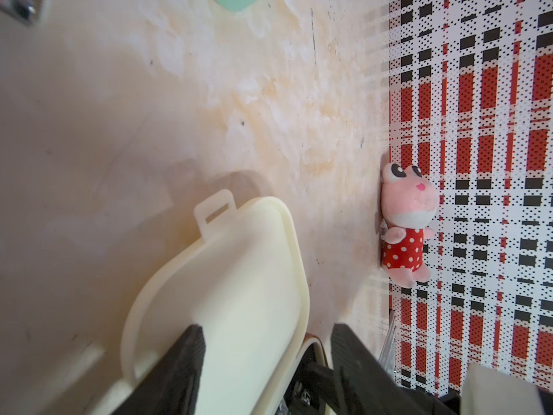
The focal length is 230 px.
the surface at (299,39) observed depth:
18cm.
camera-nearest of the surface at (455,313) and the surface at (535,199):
The surface at (535,199).
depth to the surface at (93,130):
7cm.
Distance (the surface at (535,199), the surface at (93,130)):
66cm.
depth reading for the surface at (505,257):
49cm.
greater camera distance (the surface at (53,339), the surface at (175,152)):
The surface at (175,152).
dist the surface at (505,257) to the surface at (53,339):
67cm.
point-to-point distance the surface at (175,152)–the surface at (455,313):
69cm.
